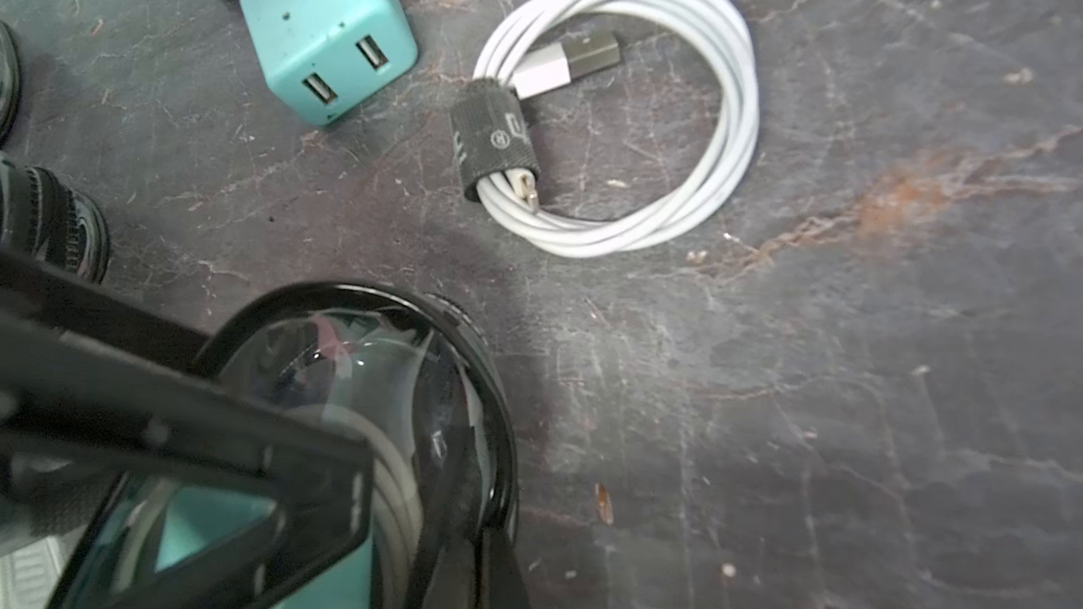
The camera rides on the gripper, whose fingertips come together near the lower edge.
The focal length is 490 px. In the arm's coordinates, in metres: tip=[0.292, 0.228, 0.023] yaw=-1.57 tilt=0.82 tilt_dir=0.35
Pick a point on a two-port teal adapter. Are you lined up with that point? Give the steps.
Two-port teal adapter: pixel (313, 5)
Going straight down, the gripper lands at: (493, 563)
Gap right in the image ≈ -0.040 m
Gap up in the image ≈ 0.128 m
Image right, in the arm's axes = (cos(yaw), sin(yaw)) = (cos(-1.57), sin(-1.57)) = (0.001, -1.000)
Image up, in the arm's axes = (-sin(yaw), cos(yaw)) = (1.000, 0.001)
Move = gap right × image right + gap up × image up = -0.040 × (0.001, -1.000) + 0.128 × (1.000, 0.001) = (0.128, 0.040) m
New position = tip + move = (0.292, 0.228) + (0.128, 0.040) = (0.420, 0.268) m
Length of the move = √(0.128² + 0.040²) = 0.134 m
Lined up (within 0.02 m)? 0.134 ≥ 0.02, so no
